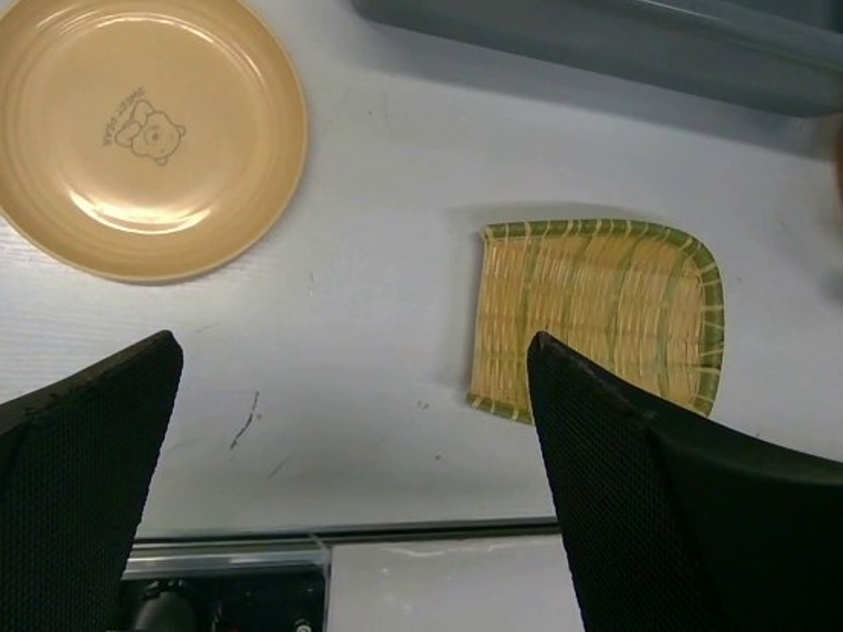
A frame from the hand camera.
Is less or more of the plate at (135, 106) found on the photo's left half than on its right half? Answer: More.
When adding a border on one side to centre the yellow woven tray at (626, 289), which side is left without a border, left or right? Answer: Left.
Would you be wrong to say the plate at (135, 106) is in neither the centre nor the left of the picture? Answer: Yes.
